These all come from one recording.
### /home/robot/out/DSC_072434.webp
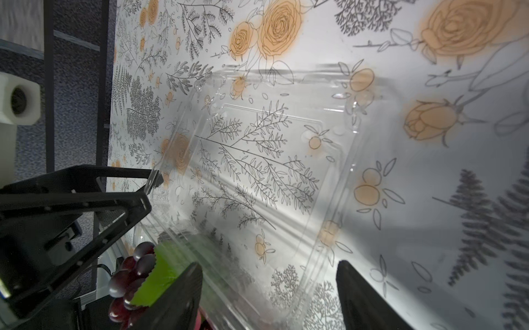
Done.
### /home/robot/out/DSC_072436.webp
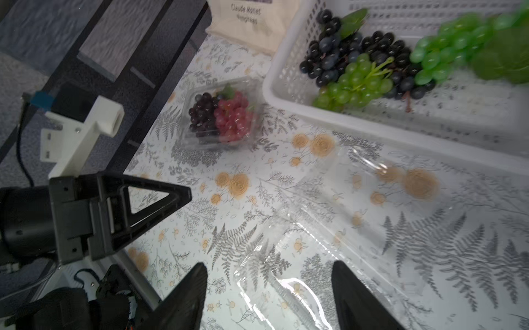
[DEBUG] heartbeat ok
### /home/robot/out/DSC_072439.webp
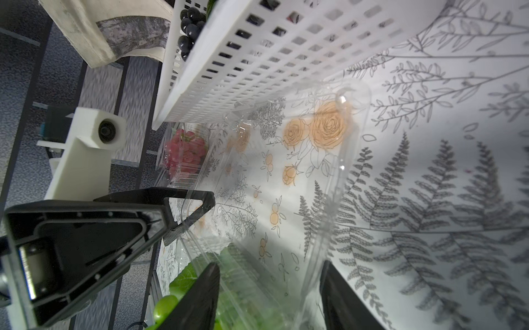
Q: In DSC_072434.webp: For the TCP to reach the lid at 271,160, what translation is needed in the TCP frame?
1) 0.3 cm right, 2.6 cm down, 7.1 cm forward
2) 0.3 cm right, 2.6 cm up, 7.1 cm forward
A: 2) 0.3 cm right, 2.6 cm up, 7.1 cm forward
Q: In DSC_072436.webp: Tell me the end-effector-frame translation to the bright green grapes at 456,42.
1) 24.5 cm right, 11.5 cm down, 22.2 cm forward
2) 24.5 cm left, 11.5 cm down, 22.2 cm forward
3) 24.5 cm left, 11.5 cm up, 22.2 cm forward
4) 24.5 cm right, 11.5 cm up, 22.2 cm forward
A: 4) 24.5 cm right, 11.5 cm up, 22.2 cm forward
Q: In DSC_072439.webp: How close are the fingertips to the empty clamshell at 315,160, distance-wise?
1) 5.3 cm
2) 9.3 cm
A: 2) 9.3 cm
